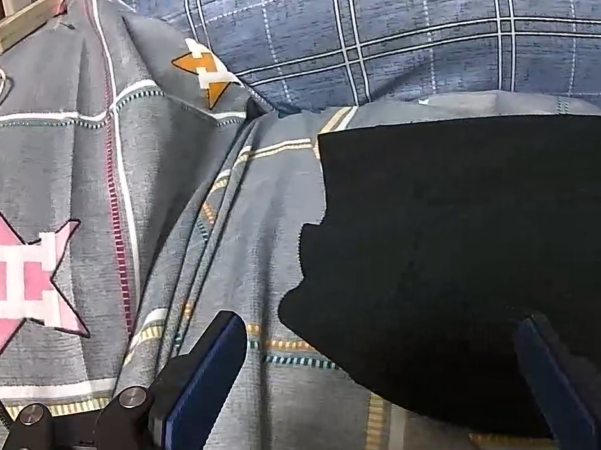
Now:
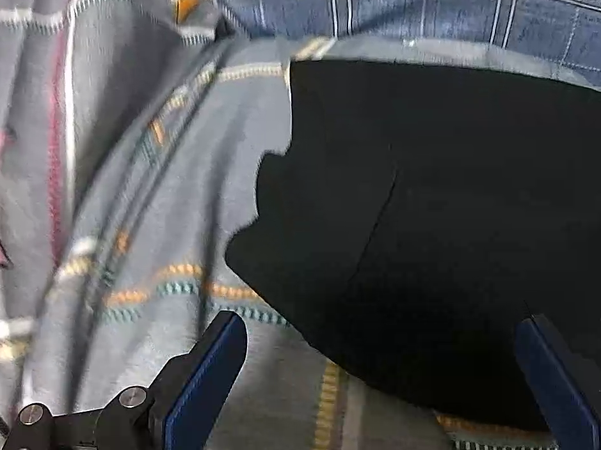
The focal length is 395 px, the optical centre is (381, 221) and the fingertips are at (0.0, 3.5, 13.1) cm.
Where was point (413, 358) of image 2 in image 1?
[445, 385]
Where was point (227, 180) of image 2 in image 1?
[274, 250]
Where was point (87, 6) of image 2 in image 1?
[127, 105]
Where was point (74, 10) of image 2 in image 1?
[116, 110]
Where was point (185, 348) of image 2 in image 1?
[250, 393]
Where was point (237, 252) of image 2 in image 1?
[288, 309]
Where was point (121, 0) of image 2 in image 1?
[157, 97]
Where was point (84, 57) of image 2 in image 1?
[132, 152]
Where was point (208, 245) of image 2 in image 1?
[263, 306]
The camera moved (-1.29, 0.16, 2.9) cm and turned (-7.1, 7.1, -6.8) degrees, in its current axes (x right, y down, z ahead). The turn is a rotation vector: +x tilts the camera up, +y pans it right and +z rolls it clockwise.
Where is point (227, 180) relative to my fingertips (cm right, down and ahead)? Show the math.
In image 1: (274, 250)
Lens distortion: small
Corrected for the turn = (274, 250) rotated by (7.1, -7.1, 6.8) degrees = (219, 185)
Parallax in x = 219 - 227 = -8 px, too small to triangulate
Depth ≈ 20.6 cm
Right of the camera ≈ -8.5 cm
Down from the camera ≈ -2.3 cm
From the fingertips = (right, down, depth) - fingertips = (-8.5, -2.3, 20.6) - (0.0, 3.5, 13.1) = (-8.5, -5.8, 7.5) cm
Would closing now pinch that exact spot? no
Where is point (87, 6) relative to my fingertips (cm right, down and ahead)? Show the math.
In image 1: (127, 105)
Lens distortion: too large to triangulate
Depth ≈ 17.2 cm
Right of the camera ≈ -18.9 cm
Down from the camera ≈ -13.8 cm
From the fingertips = (right, down, depth) - fingertips = (-18.9, -13.8, 17.2) - (0.0, 3.5, 13.1) = (-18.9, -17.3, 4.1) cm
Would closing now pinch that exact spot? no
